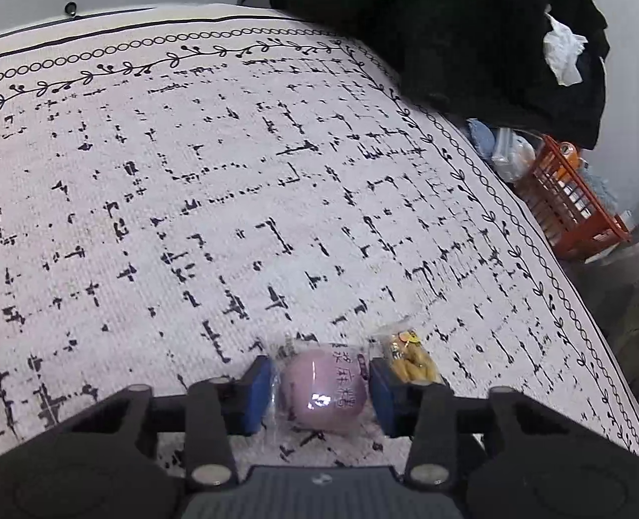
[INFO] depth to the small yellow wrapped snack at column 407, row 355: 181 millimeters.
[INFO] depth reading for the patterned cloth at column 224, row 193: 205 millimeters.
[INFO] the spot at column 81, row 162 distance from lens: 177 millimeters.
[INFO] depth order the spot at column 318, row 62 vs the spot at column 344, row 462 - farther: The spot at column 318, row 62.
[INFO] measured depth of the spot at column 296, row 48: 321 millimeters.
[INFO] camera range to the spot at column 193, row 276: 173 millimeters.
